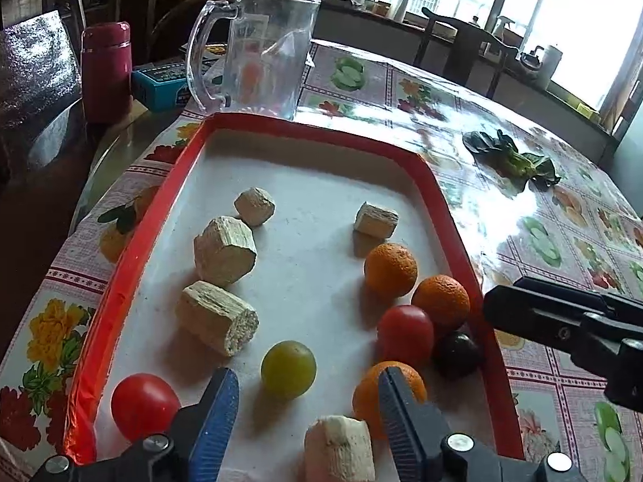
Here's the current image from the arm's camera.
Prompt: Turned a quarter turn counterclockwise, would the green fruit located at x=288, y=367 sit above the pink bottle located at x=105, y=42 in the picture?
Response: yes

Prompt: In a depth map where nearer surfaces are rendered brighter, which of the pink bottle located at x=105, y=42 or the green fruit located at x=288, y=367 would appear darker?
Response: the pink bottle

